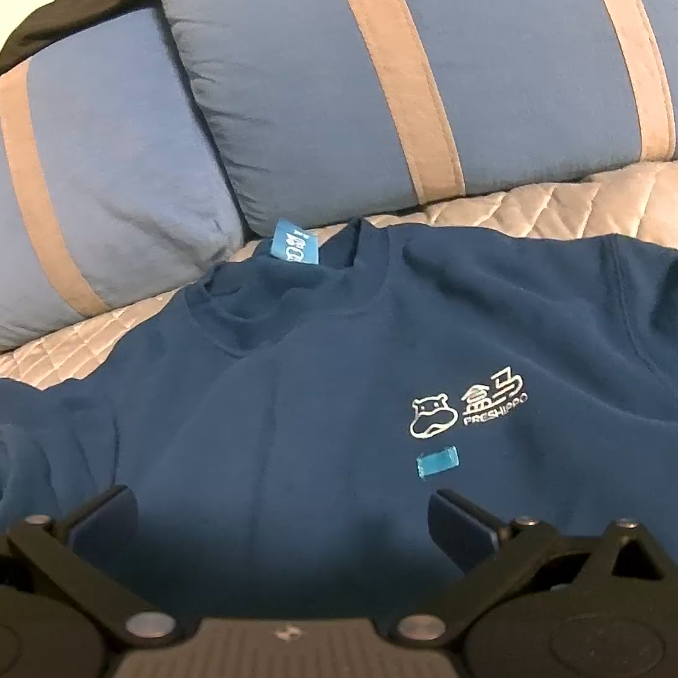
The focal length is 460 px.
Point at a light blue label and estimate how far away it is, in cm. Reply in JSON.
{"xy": [296, 242], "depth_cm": 34.3}
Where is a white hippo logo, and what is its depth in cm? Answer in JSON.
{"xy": [467, 411], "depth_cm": 21.1}
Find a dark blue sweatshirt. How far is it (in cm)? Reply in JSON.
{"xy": [319, 365], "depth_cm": 27.3}
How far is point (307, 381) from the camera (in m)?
0.267
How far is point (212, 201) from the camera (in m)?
0.398
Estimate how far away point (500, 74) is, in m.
0.273
